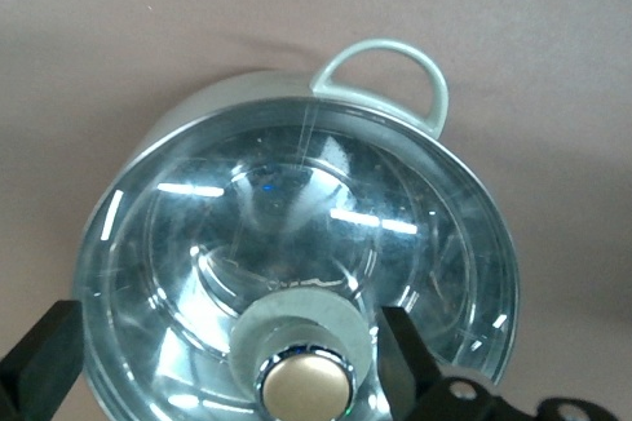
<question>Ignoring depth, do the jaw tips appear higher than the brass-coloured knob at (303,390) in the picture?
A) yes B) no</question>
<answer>A) yes</answer>
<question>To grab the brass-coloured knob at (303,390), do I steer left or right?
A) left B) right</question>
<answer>B) right</answer>
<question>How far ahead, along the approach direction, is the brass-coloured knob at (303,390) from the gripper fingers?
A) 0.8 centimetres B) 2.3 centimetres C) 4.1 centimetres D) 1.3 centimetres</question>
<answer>C) 4.1 centimetres</answer>
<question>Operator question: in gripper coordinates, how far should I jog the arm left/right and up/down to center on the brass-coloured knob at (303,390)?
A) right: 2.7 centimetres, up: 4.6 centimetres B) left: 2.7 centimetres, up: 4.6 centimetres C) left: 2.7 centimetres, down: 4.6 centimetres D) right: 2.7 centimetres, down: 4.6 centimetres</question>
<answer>D) right: 2.7 centimetres, down: 4.6 centimetres</answer>
